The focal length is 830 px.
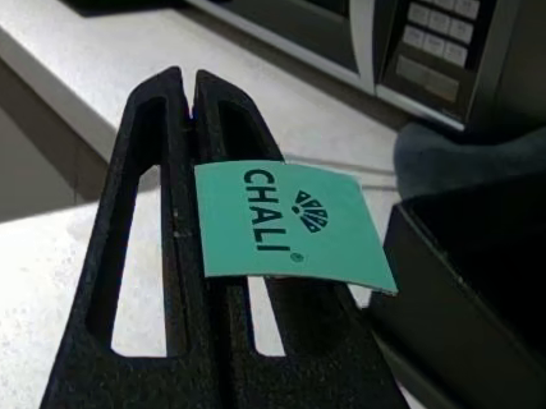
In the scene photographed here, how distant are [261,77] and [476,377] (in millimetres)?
457

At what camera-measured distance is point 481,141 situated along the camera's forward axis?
0.70m

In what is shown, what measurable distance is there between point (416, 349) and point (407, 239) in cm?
6.1

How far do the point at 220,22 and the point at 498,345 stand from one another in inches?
24.64

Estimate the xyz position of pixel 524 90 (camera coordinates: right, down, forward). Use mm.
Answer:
(198, -94, 711)

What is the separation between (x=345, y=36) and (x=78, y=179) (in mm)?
300

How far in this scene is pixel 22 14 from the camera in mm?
923

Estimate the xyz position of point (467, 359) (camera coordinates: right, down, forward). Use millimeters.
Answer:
(93, 76, 441)

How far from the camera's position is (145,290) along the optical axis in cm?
50.8

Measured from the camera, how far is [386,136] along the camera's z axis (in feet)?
2.43

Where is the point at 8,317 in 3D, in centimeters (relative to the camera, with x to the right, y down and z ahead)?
(-14.8, 6.4, 45.3)

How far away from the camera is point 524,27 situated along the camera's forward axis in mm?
669

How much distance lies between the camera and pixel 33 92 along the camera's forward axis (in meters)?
0.89

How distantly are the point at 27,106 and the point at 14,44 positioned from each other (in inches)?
3.35

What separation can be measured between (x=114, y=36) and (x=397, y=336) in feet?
1.75

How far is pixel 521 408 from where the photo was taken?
1.374ft

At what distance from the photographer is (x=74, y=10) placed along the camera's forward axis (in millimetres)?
945

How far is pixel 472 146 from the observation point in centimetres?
67.3
